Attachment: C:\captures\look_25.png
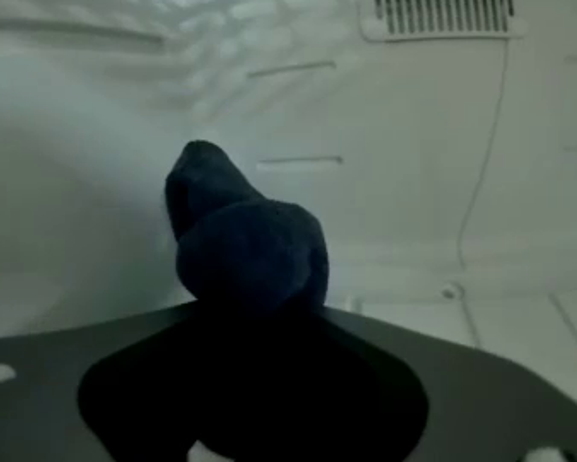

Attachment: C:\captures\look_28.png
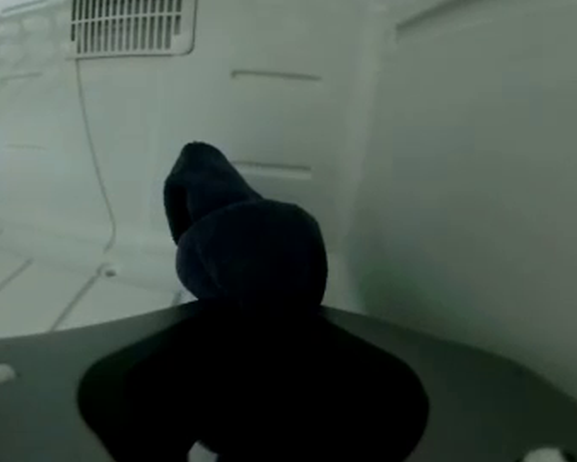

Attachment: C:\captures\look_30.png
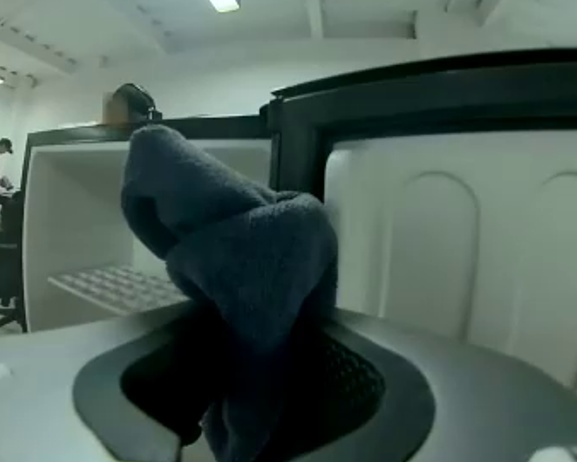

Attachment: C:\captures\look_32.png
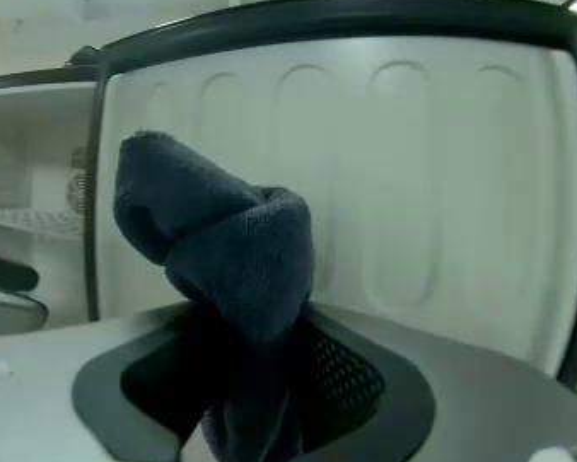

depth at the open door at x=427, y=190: 14 centimetres.
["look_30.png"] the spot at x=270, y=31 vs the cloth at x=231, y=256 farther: The spot at x=270, y=31.
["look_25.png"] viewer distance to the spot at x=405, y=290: 16 centimetres.
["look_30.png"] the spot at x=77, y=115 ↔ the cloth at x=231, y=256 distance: 402 centimetres.
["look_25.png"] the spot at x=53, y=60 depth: 6 centimetres.
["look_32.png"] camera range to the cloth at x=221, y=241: 8 centimetres.
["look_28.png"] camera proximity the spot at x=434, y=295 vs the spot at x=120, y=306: The spot at x=434, y=295.
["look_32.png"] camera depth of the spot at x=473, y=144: 13 centimetres.
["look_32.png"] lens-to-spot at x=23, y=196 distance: 39 centimetres.
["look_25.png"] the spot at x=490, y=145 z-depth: 14 centimetres.
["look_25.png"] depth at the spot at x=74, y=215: 9 centimetres.
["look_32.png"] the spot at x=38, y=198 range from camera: 41 centimetres.
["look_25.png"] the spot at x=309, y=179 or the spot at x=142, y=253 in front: The spot at x=142, y=253.
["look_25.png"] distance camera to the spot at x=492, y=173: 14 centimetres.
